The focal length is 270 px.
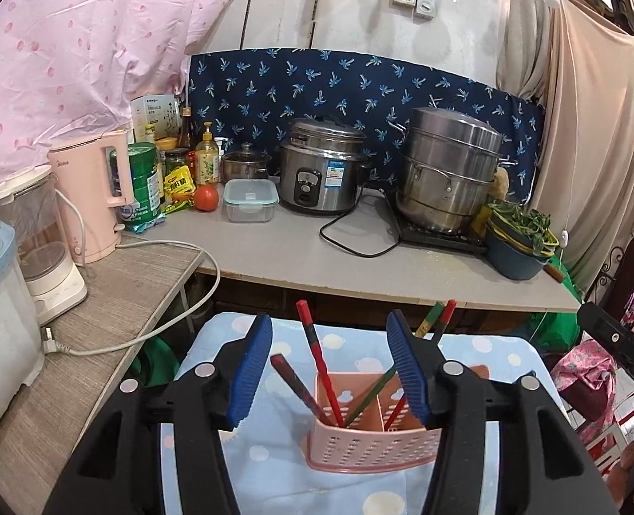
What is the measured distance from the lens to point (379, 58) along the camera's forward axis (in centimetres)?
74.3

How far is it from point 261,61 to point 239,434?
41.83 inches

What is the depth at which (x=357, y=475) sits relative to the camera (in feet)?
0.833

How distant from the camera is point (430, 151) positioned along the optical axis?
60.2 cm

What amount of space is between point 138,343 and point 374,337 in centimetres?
38.8

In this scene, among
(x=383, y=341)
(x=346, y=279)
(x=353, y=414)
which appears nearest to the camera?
(x=353, y=414)

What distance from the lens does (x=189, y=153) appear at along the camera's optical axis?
0.793m

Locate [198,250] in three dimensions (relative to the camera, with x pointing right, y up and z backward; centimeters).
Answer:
(-24.1, 1.2, -52.0)

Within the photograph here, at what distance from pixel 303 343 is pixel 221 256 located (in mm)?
262

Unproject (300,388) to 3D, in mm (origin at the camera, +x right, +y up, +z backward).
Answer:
(-11, -83, -158)

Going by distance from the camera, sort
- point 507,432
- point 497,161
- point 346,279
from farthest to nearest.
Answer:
point 497,161, point 346,279, point 507,432

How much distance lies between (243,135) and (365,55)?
557mm

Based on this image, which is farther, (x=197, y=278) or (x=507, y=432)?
(x=197, y=278)

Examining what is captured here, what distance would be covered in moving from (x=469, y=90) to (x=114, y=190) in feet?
3.759

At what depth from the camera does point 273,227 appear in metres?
0.702

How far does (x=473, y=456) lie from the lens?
41 millimetres

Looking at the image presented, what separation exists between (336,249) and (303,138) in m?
0.317

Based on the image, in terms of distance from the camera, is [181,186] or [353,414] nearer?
[353,414]

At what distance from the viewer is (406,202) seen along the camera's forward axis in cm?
71.4

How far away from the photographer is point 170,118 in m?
0.821

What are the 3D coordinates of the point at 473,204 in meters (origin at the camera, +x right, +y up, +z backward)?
(0.422, 0.140, -0.645)

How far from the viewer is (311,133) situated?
0.675 meters

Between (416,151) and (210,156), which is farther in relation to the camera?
(210,156)
